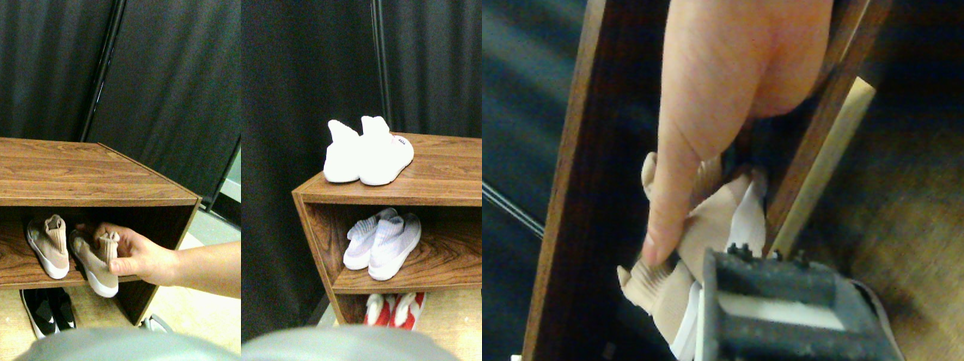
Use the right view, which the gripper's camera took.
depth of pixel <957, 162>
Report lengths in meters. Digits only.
0.255
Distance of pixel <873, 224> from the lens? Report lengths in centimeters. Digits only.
32.0
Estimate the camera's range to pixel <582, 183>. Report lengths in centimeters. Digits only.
20.5
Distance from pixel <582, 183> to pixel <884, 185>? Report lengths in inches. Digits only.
10.1
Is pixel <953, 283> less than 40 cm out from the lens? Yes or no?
Yes.
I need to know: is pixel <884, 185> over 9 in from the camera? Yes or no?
Yes.
